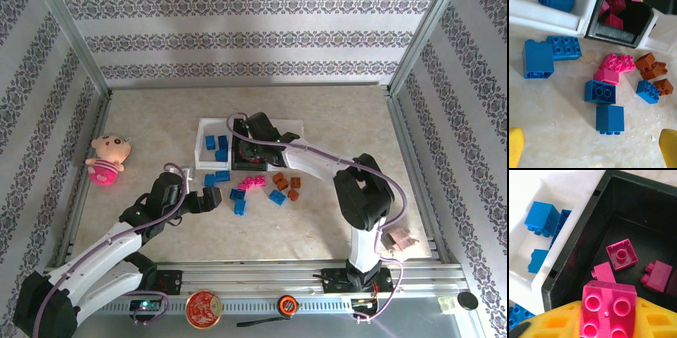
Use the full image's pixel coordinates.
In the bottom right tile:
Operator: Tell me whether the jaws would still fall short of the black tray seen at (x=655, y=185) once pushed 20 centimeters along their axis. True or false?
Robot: false
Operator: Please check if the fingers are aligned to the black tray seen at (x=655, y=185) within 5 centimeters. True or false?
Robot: false
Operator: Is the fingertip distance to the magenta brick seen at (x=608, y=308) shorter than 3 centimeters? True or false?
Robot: true
